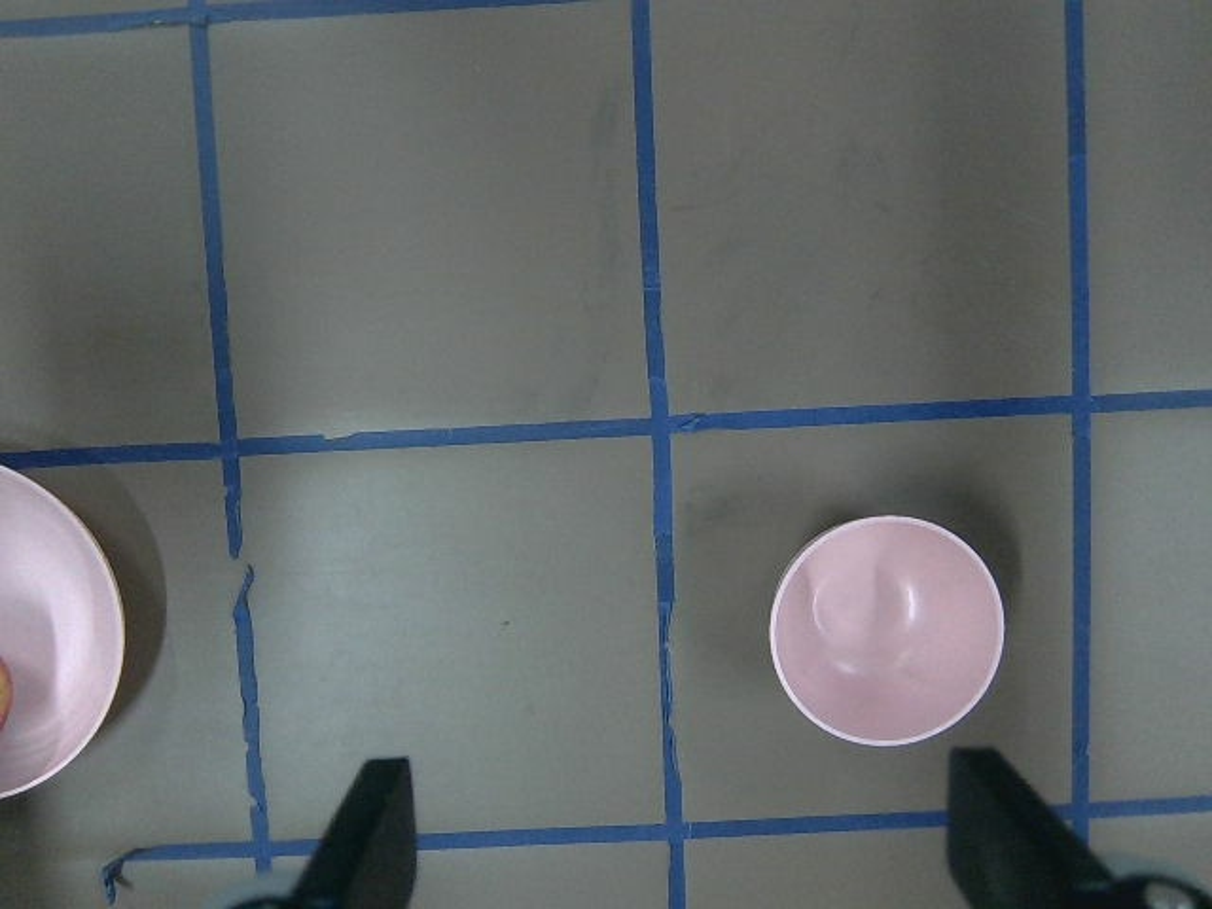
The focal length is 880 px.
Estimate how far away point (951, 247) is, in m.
0.486
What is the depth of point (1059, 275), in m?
0.487
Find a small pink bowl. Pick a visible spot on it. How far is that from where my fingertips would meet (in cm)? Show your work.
Where the fingertips would meet: at (675, 773), depth ≈ 16.0 cm
Small pink bowl: at (885, 616), depth ≈ 50.2 cm
Forward = object depth − fingertip depth = 50.2 − 16.0 = 34.2 cm
Right of the fingertips ≈ 14.6 cm
Down from the fingertips ≈ 3.3 cm
Total distance = √(forward² + right² + down²) = √(34.2² + 14.6² + 3.3²) = 37.3 cm
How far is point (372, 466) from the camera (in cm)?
50.0
